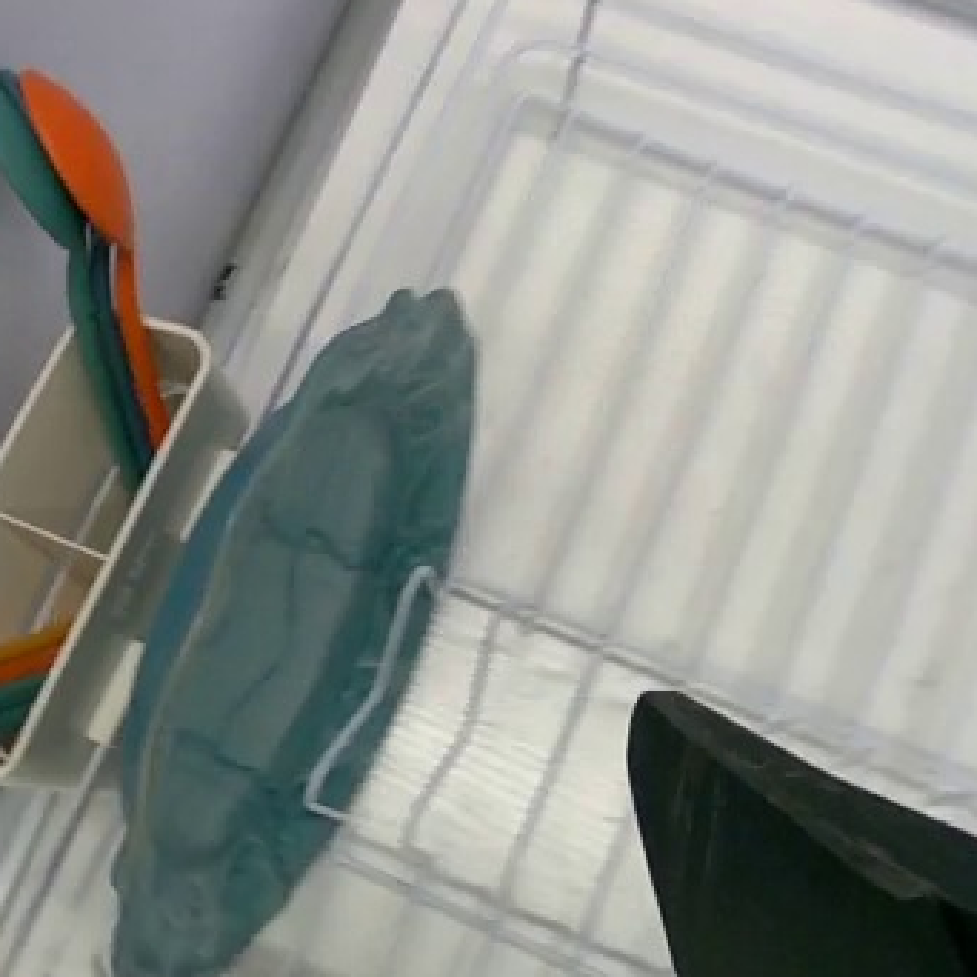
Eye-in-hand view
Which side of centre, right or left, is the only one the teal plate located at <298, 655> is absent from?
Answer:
Right.
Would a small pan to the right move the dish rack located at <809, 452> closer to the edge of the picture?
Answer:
No.
